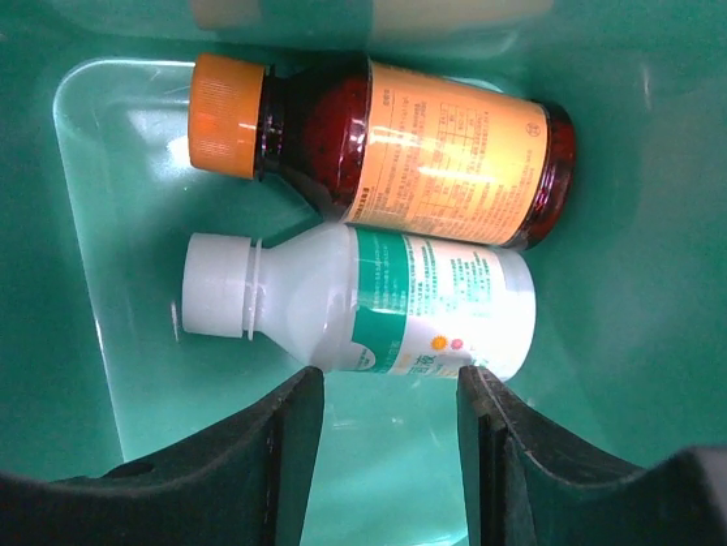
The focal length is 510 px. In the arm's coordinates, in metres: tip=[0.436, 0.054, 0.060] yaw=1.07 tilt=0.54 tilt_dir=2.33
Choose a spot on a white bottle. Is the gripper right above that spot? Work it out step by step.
White bottle: pixel (352, 299)
Going straight down, the gripper lands at: (389, 374)
Offset right in the image ≈ -0.011 m
Offset up in the image ≈ 0.025 m
Image right, in the arm's axes = (cos(yaw), sin(yaw)) = (cos(1.07), sin(1.07)) = (0.480, 0.877)
Image up, in the arm's axes = (-sin(yaw), cos(yaw)) = (-0.877, 0.480)
Move = offset right × image right + offset up × image up = -0.011 × (0.480, 0.877) + 0.025 × (-0.877, 0.480) = (-0.027, 0.002) m
New position = tip + move = (0.436, 0.054) + (-0.027, 0.002) = (0.409, 0.056) m
Distance to move = √((-0.027)² + 0.002²) = 0.027 m
Lined up (within 0.02 m)? 0.027 ≥ 0.02, so no
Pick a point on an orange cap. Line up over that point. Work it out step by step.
Orange cap: pixel (227, 85)
Going straight down, the gripper lands at: (389, 374)
Offset right in the image ≈ -0.039 m
Offset up in the image ≈ 0.077 m
Image right, in the arm's axes = (cos(yaw), sin(yaw)) = (cos(1.07), sin(1.07)) = (0.480, 0.877)
Image up, in the arm's axes = (-sin(yaw), cos(yaw)) = (-0.877, 0.480)
Move = offset right × image right + offset up × image up = -0.039 × (0.480, 0.877) + 0.077 × (-0.877, 0.480) = (-0.086, 0.003) m
New position = tip + move = (0.436, 0.054) + (-0.086, 0.003) = (0.350, 0.057) m
Distance to move = √((-0.086)² + 0.003²) = 0.086 m
Lined up before moving (within 0.02 m)? 0.086 ≥ 0.02, so no
